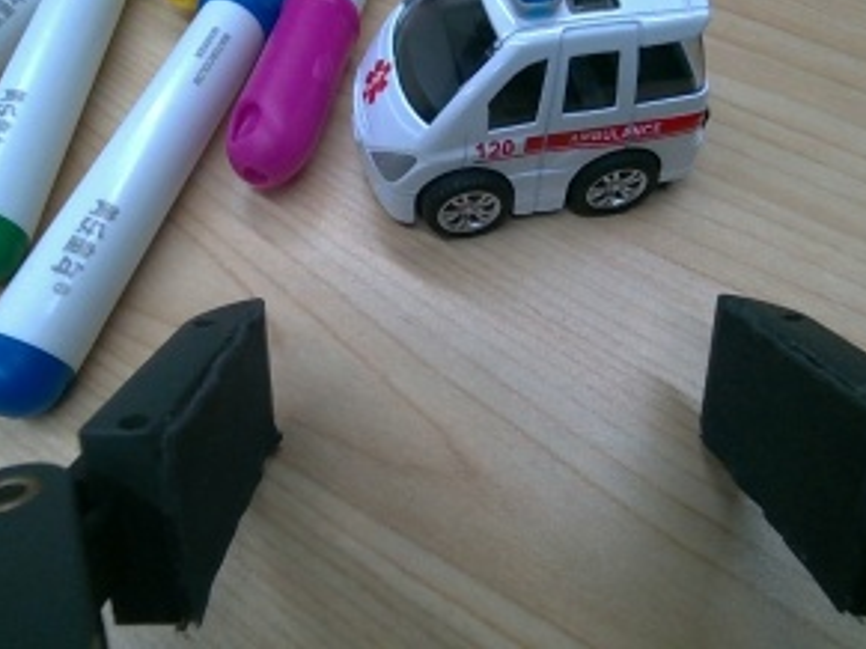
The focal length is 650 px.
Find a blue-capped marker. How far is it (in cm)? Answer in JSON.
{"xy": [43, 325], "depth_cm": 9.9}
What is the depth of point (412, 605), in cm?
9.2
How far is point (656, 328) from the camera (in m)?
0.114
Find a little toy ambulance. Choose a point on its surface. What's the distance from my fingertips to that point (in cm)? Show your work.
Where the fingertips would meet: at (484, 330), depth ≈ 11.2 cm
Little toy ambulance: at (528, 90), depth ≈ 10.2 cm
Forward = object depth − fingertip depth = 10.2 − 11.2 = -1.0 cm
Right of the fingertips ≈ 0.6 cm
Down from the fingertips ≈ -3.8 cm
Total distance = √(forward² + right² + down²) = √((-1.0)² + 0.6² + (-3.8)²) = 4.0 cm
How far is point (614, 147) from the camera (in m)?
0.113
